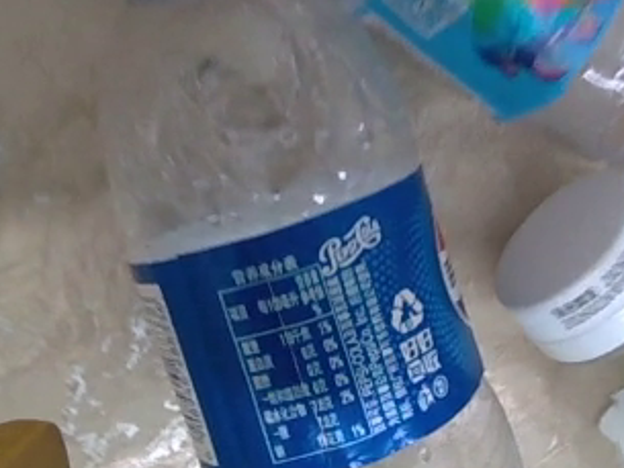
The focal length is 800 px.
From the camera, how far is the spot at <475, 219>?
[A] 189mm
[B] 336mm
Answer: [A] 189mm
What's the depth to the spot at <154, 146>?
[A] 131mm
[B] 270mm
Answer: [A] 131mm
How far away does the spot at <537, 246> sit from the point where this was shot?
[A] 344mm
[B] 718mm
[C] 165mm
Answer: [C] 165mm
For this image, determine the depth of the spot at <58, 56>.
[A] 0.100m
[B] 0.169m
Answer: [B] 0.169m
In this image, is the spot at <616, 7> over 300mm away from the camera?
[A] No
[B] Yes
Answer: [A] No
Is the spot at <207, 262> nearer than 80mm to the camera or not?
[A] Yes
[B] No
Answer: [B] No
